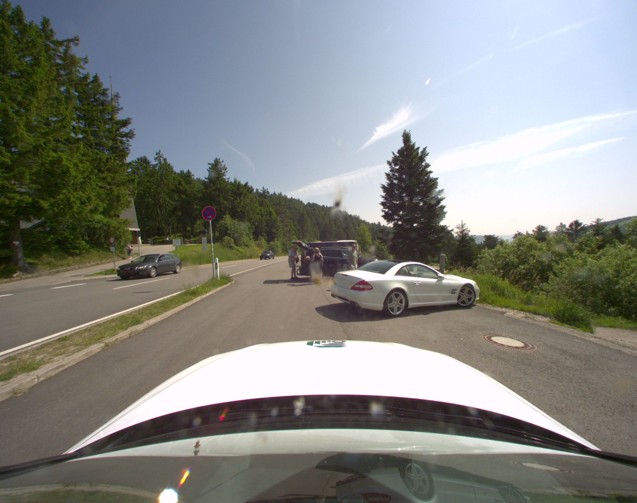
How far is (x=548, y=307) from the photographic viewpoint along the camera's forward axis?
20.1 feet

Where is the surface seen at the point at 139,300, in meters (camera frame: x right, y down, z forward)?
(-5.64, 1.54, 7.33)

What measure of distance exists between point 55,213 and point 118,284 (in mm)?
10384

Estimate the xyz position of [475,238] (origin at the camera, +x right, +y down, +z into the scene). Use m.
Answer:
(17.38, -1.30, 27.11)

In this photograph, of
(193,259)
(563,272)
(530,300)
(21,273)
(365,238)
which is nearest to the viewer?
(530,300)

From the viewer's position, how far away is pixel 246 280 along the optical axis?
11564mm

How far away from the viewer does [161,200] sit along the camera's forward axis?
56.0 m

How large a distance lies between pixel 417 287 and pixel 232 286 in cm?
734

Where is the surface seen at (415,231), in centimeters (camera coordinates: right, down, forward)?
(716, -144, 1853)

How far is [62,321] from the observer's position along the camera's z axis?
5199 millimetres

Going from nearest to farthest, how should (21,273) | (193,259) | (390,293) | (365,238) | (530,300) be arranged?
(390,293), (530,300), (21,273), (365,238), (193,259)

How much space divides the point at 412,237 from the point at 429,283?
12639mm

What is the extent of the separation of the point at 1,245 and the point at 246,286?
61.4 feet

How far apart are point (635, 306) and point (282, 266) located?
19.5 meters

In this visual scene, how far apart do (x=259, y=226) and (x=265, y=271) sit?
6329 centimetres

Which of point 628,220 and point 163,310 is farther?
point 628,220

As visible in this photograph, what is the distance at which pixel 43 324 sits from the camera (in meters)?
4.96

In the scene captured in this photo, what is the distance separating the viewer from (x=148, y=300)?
7.10 meters

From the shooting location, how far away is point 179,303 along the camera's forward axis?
260 inches

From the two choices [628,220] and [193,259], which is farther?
[193,259]

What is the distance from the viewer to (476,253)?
2711 centimetres

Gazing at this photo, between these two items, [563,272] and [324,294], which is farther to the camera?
[563,272]

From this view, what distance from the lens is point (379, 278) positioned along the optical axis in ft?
18.3
